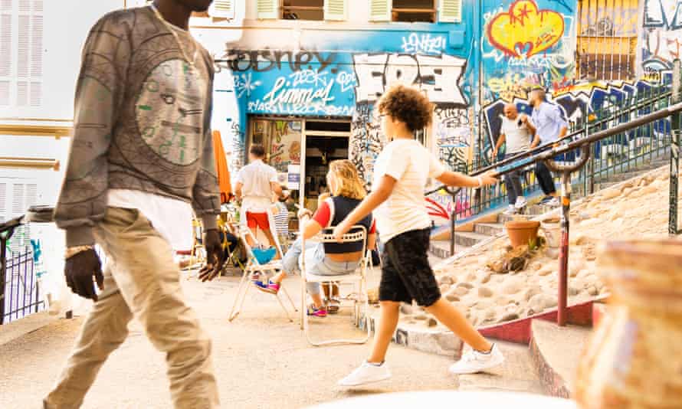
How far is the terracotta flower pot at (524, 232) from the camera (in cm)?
662.5
